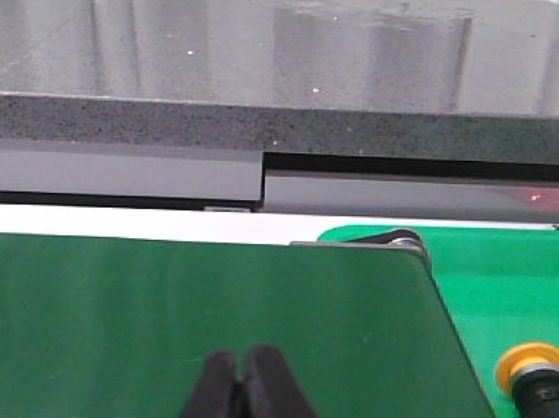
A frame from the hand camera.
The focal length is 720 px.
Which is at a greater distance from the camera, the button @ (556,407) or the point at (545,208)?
The more distant is the point at (545,208).
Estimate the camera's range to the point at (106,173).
591 millimetres from the camera.
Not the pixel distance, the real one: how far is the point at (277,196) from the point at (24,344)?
They're about 333 millimetres apart.
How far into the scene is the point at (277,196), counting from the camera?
Estimated at 614 millimetres.
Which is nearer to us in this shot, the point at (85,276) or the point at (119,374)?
The point at (119,374).
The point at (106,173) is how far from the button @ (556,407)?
Close to 384 millimetres.
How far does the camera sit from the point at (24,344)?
About 307 millimetres from the camera.
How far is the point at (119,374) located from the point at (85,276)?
Looks like 81 millimetres.
